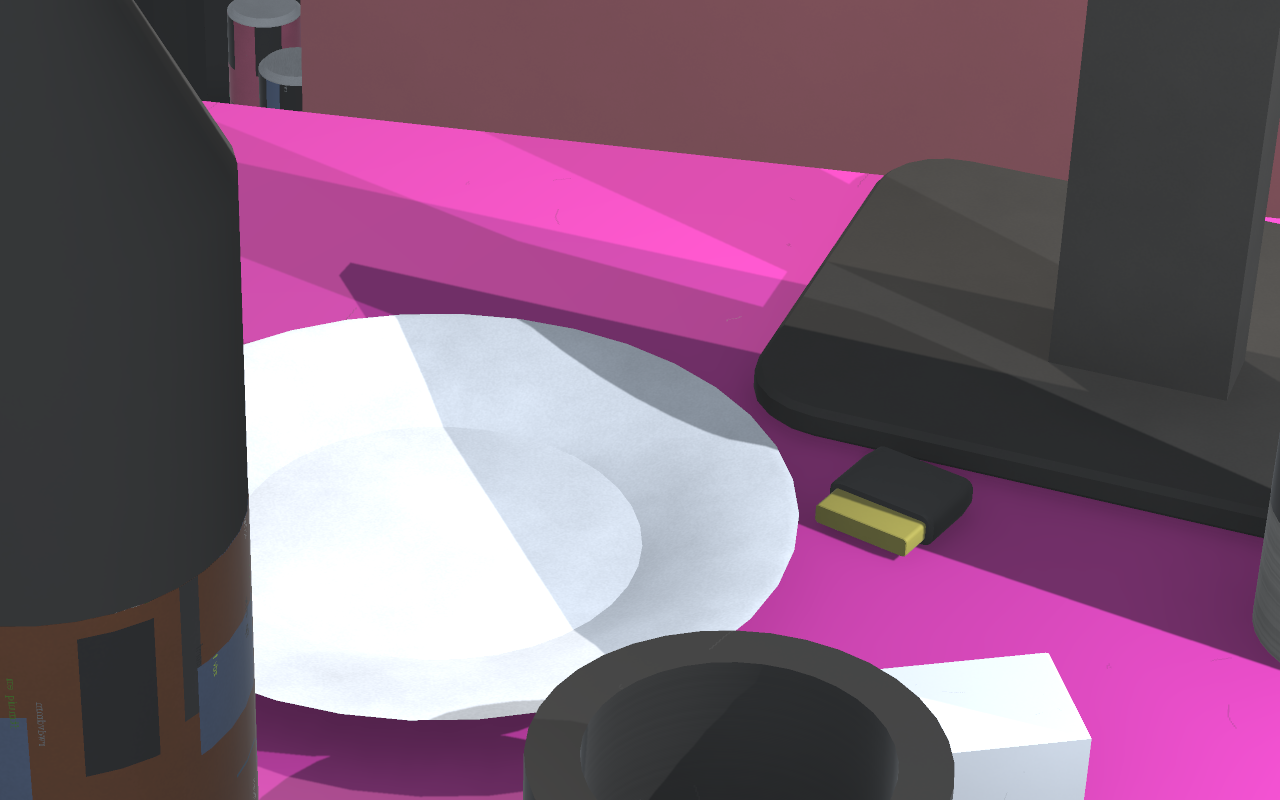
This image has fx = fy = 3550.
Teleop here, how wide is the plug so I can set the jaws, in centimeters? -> 3.5
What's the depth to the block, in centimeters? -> 90.0
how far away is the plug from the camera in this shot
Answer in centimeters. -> 100.7
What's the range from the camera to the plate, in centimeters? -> 100.8
